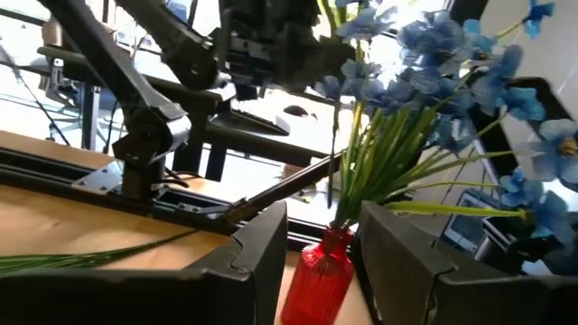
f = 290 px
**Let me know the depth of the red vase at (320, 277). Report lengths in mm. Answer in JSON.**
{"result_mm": 277}

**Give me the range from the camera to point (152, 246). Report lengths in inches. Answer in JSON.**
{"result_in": 14.6}

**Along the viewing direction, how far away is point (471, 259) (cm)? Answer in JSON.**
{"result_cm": 6.5}

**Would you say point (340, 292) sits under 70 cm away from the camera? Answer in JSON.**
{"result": true}

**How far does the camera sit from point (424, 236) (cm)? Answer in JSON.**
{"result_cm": 7.4}

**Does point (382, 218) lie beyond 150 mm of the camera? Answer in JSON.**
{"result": false}

